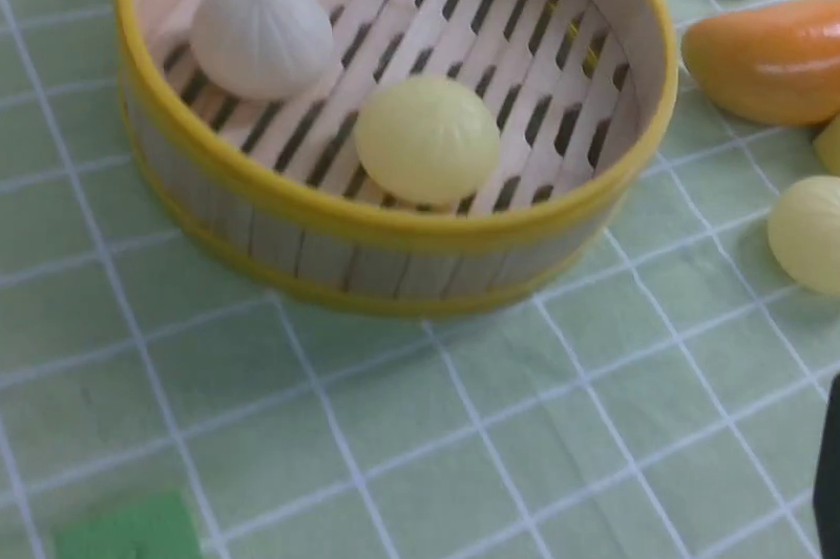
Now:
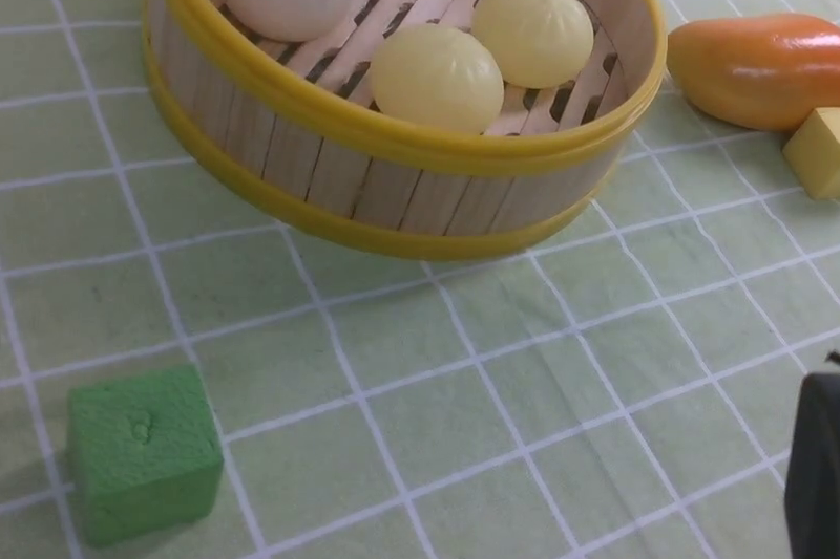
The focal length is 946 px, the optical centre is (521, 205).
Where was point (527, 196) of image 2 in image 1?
[525, 256]
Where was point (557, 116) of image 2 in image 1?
[561, 150]
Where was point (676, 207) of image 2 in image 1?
[694, 226]
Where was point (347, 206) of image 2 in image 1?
[338, 279]
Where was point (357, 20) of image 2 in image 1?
[344, 61]
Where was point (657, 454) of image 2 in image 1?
[668, 517]
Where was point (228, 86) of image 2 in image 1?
[202, 172]
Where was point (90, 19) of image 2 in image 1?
[69, 78]
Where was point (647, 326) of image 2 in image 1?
[660, 368]
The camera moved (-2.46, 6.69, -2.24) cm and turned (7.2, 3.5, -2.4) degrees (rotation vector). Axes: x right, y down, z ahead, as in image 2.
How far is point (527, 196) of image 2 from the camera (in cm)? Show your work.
In image 1: (525, 256)
Lens distortion: small
Corrected for the turn = (525, 256) rotated by (-7.2, -3.5, 2.4) degrees = (462, 376)
Parallax in y = 376 - 196 = 180 px
Pixels from centre = 376 - 205 = 171 px
Depth = (focal length * move down - pixels from centre * move ahead) / parallax = (946 * 6.69 - 171 * (-2.24)) / 180 = (6328.74 - (-383.04)) / 180 = 6711.78 / 180 = 37.3 cm
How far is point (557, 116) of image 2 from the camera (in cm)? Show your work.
In image 1: (561, 150)
Lens distortion: small
Corrected for the turn = (561, 150) rotated by (-7.2, -3.5, 2.4) degrees = (503, 270)
Parallax in y = 270 - 116 = 154 px
Pixels from centre = 270 - 205 = 65 px
Depth = (focal length * move down - pixels from centre * move ahead) / parallax = (946 * 6.69 - 65 * (-2.24)) / 154 = (6328.74 - (-145.6)) / 154 = 6474.34 / 154 = 42.0 cm
